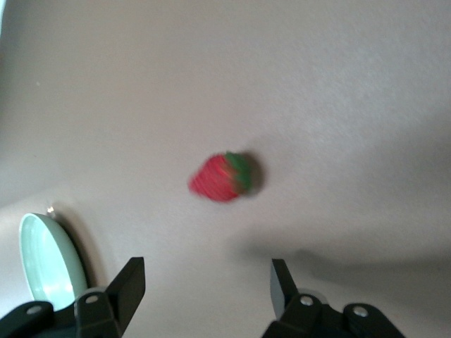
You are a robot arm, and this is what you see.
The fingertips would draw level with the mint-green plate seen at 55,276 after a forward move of 0.23m.
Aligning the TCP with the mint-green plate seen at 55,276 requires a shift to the left.
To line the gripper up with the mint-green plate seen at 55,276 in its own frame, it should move 0.24m left and 0.13m down.
